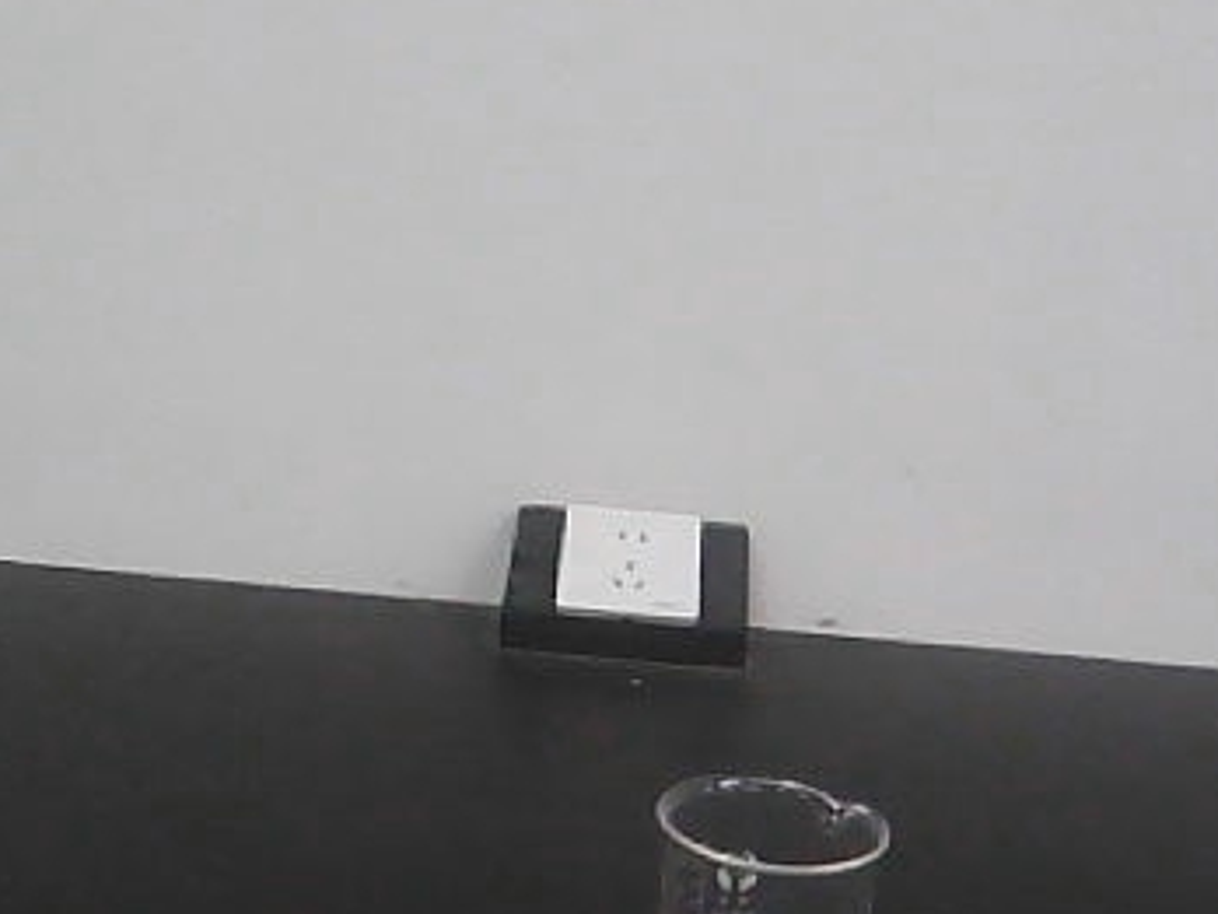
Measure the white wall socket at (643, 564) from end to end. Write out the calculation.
Real span ≈ 8.3 cm
Endpoints: (558, 558), (697, 568)
Span in the image = √((697 − 558)² + (568 − 558)²) = 139 px
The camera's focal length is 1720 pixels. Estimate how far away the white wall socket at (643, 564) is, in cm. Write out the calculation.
Depth = focal length × real span / span in the image = 1720 × 8.3 / 139 = 102.7 cm
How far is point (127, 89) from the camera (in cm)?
99.8
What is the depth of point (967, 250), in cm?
102.9
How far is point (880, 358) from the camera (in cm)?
104.4
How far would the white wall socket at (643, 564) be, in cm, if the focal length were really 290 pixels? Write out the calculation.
Depth = focal length × real span / span in the image = 290 × 8.3 / 139 = 17.3 cm
